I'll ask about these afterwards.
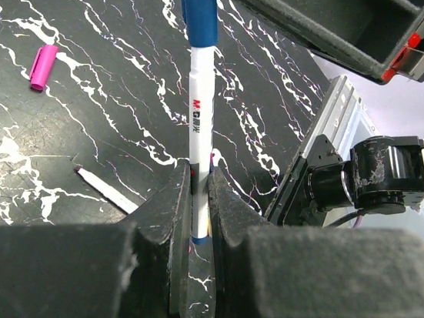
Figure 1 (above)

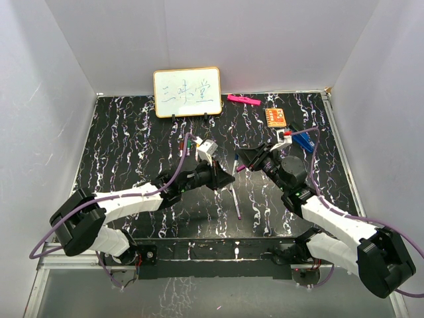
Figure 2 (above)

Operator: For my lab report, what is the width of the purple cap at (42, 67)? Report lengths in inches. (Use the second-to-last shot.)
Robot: 0.6 inches
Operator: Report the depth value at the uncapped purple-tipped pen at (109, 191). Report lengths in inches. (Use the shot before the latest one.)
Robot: 10.4 inches
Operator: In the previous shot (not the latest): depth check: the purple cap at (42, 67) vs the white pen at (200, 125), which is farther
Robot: the purple cap
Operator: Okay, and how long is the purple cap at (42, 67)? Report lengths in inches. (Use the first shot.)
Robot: 1.7 inches
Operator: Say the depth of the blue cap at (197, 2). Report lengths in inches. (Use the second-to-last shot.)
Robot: 3.9 inches
